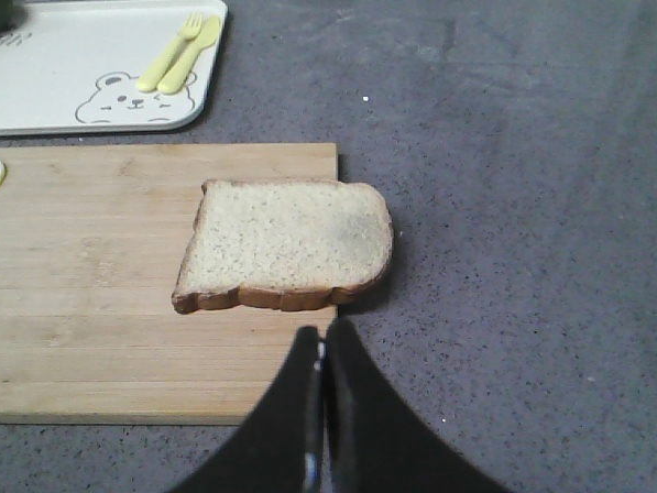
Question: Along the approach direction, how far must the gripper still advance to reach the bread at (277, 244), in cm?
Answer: around 23.4 centimeters

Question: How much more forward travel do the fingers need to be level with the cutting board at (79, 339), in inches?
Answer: around 7.4 inches

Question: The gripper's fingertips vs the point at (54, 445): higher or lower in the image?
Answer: higher

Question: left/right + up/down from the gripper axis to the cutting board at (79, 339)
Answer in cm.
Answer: 15.2 centimeters to the left, 11.7 centimeters down

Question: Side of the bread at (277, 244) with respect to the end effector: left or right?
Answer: left

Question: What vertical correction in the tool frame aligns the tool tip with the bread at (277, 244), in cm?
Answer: 7.4 centimeters down

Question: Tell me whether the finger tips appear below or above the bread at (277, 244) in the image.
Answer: below

